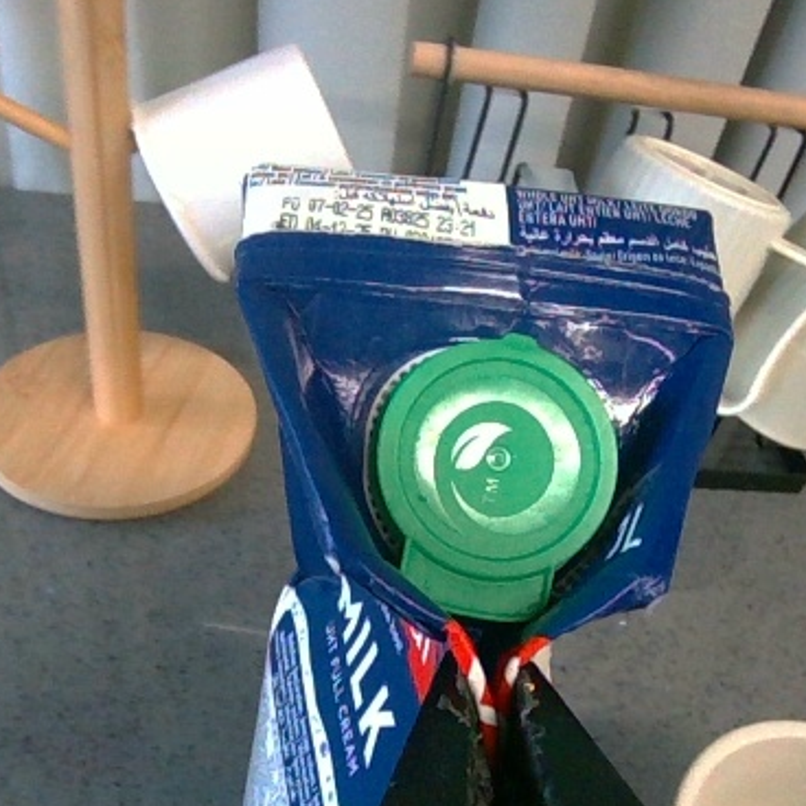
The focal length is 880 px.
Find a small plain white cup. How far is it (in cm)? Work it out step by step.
Location: (239, 145)
Opposite edges: (162, 201), (333, 123)
Size in pixels = √((333 - 162)² + (201 - 123)²) = 188 px
Actual size ≈ 6.8 cm
Depth = focal length · actual size / size in pixels = 880 · 6.8 / 188 = 31.8 cm
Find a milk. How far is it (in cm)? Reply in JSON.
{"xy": [349, 728], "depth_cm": 10.5}
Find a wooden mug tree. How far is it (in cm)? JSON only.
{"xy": [106, 397], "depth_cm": 39.8}
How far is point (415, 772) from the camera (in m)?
0.07
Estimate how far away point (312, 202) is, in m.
0.12
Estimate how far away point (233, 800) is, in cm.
29.3
